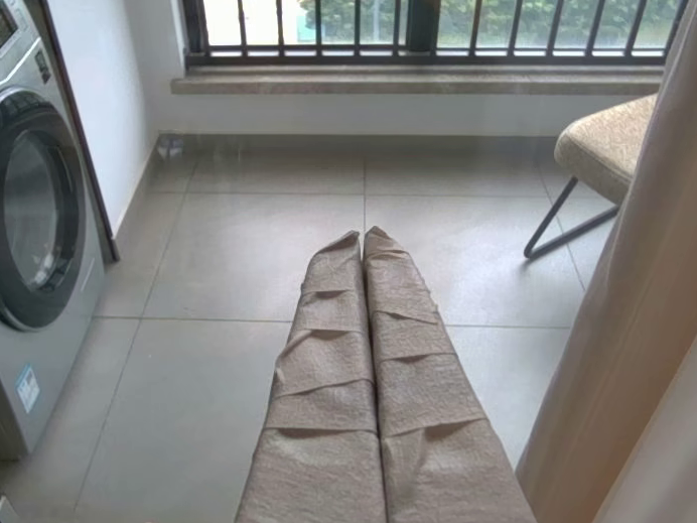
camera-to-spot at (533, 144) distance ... 2.0 metres
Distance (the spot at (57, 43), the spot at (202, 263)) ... 0.6 metres
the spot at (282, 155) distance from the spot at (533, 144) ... 0.7 metres
